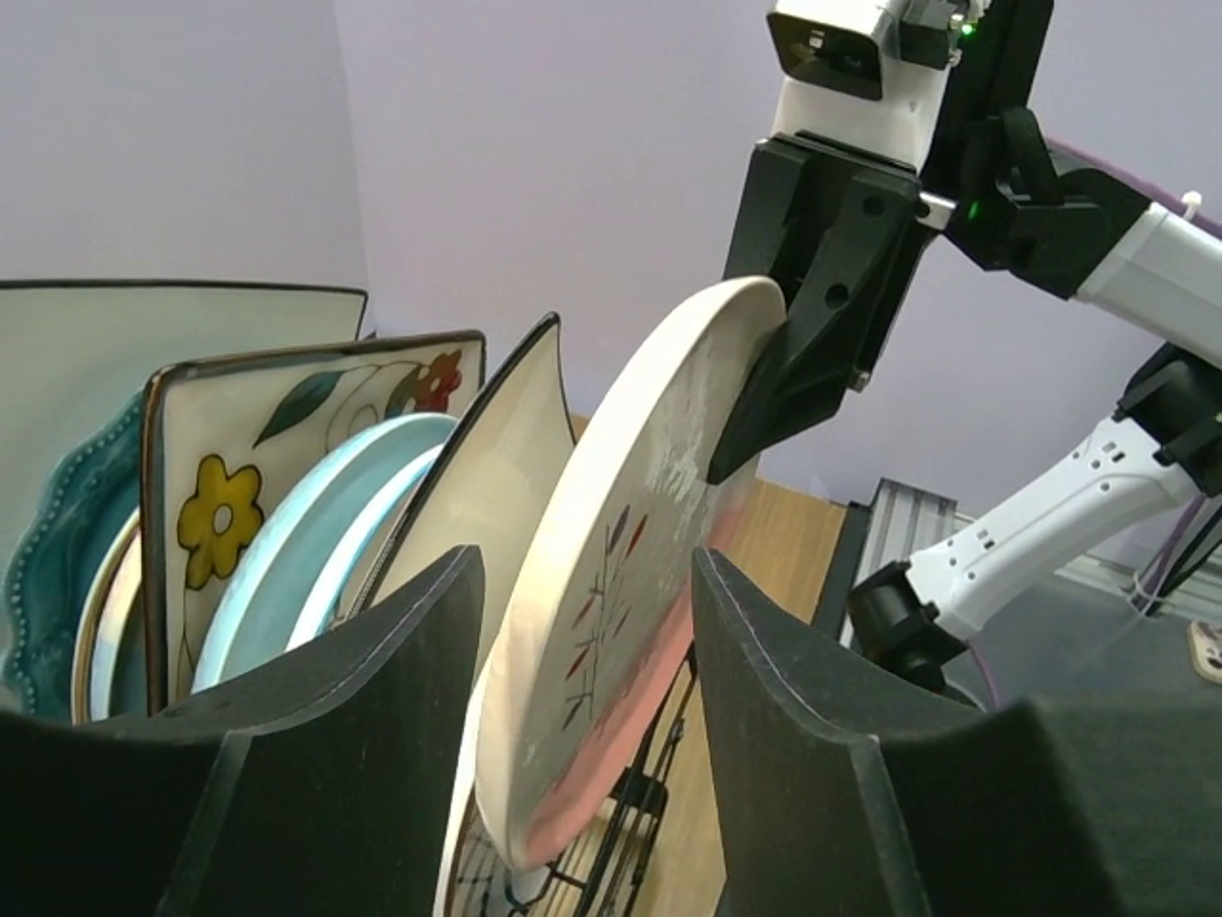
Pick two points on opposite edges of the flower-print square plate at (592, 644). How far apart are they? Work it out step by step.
Real size ≈ 16.8 cm
Opposite edges: (504, 857), (735, 281)
Apparent size = sqrt((735 - 504)^2 + (857 - 281)^2) = 621 px
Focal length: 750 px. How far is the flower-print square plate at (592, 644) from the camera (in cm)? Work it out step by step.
Distance from the camera = focal length * real size / apparent size = 750 * 16.8 / 621 = 20.3 cm
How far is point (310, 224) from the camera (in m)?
0.91
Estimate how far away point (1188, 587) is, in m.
0.81
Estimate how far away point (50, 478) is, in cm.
27.0
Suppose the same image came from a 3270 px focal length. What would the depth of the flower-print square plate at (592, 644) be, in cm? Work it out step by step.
Distance from the camera = focal length * real size / apparent size = 3270 * 16.8 / 621 = 88.5 cm
